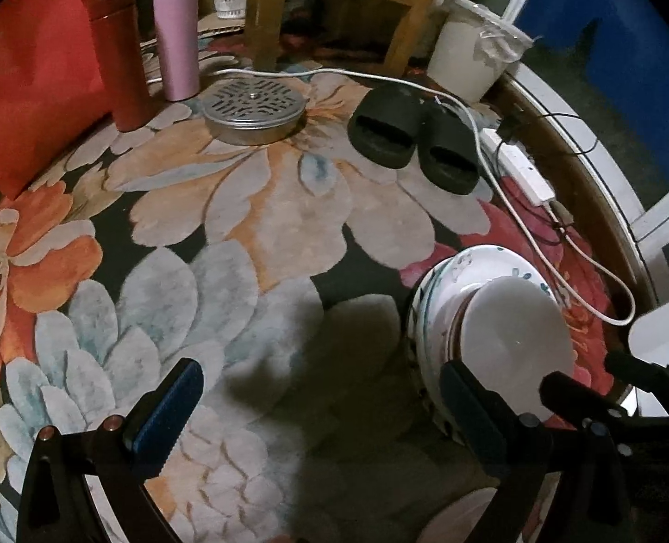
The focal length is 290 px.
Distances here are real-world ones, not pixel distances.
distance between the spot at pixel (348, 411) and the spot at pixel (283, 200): 21.7cm.
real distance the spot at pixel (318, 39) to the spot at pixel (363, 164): 48.8cm.
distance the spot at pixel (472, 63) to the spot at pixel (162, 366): 76.2cm.
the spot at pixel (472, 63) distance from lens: 45.9cm.
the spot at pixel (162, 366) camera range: 19.5cm.
